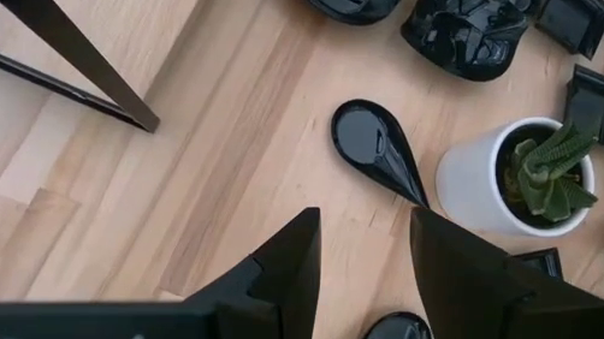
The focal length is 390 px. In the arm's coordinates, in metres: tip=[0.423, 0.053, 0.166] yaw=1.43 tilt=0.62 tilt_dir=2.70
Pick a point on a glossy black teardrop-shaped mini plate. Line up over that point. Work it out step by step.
Glossy black teardrop-shaped mini plate: at (371, 143)
Spot straight below the gripper: (297, 244)
Gap right in the image ≈ 0.051 m
Gap up in the image ≈ 0.071 m
Image right, in the arm's axes = (cos(yaw), sin(yaw)) = (cos(1.43), sin(1.43)) = (0.140, 0.990)
Image up, in the arm's axes = (-sin(yaw), cos(yaw)) = (-0.990, 0.140)
Move = gap right × image right + gap up × image up = 0.051 × (0.140, 0.990) + 0.071 × (-0.990, 0.140) = (-0.063, 0.060) m
New position = tip + move = (0.423, 0.053) + (-0.063, 0.060) = (0.360, 0.113) m
Length of the move = √((-0.063)² + 0.060²) = 0.087 m
Already lined up (within 0.02 m)? 0.087 ≥ 0.02, so no
